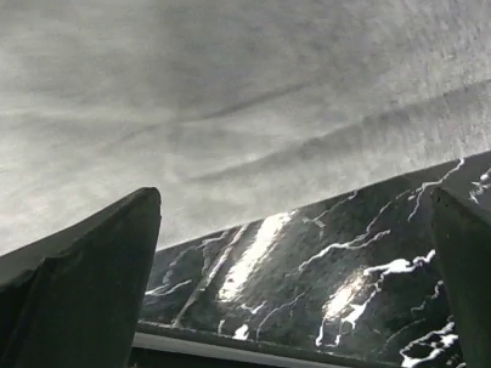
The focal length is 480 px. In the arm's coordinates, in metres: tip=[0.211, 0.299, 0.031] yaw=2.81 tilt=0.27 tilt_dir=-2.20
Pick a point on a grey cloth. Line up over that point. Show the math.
Grey cloth: at (250, 29)
Spot straight below the gripper: (287, 159)
Offset right in the picture ≈ -0.010 m
Offset up in the picture ≈ 0.051 m
Picture right, in the arm's axes = (cos(yaw), sin(yaw)) = (cos(2.81), sin(2.81)) = (-0.946, 0.326)
Picture up, in the arm's axes = (-sin(yaw), cos(yaw)) = (-0.326, -0.946)
Move = offset right * picture right + offset up * picture up = -0.010 * (-0.946, 0.326) + 0.051 * (-0.326, -0.946) = (-0.007, -0.052) m
New position = tip + move = (0.211, 0.299) + (-0.007, -0.052) = (0.204, 0.247) m
Length of the move = sqrt((-0.007)^2 + (-0.052)^2) = 0.052 m
Lined up to begin with (within 0.02 m)? 0.052 >= 0.02, so no
